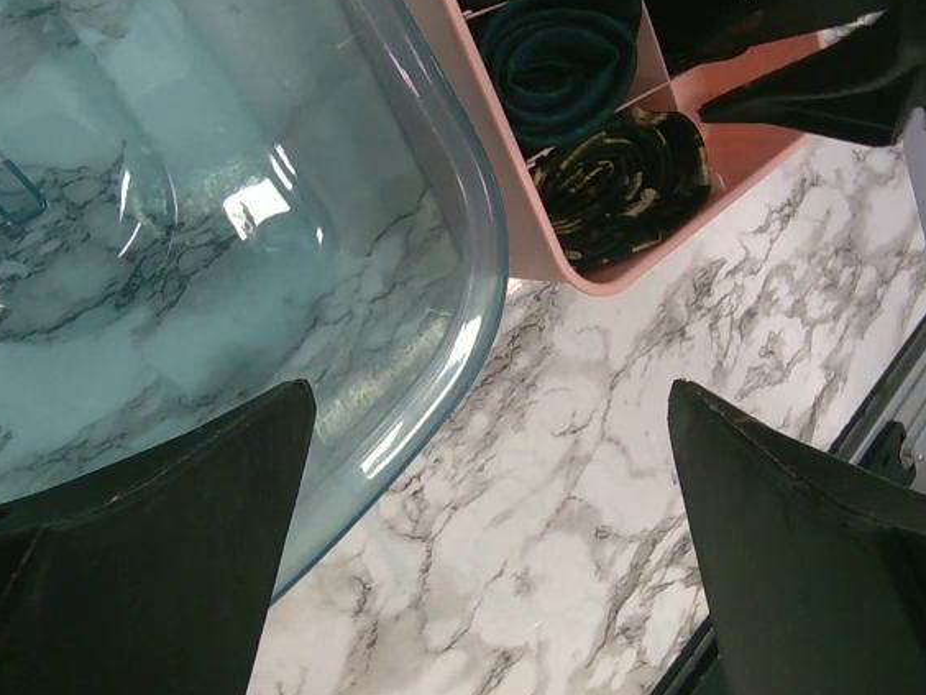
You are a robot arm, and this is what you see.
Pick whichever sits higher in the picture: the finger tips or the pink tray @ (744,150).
the pink tray @ (744,150)
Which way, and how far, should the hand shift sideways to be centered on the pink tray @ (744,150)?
right by 5.4 in
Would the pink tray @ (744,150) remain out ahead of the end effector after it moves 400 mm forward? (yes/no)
no
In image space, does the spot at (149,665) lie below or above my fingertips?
below
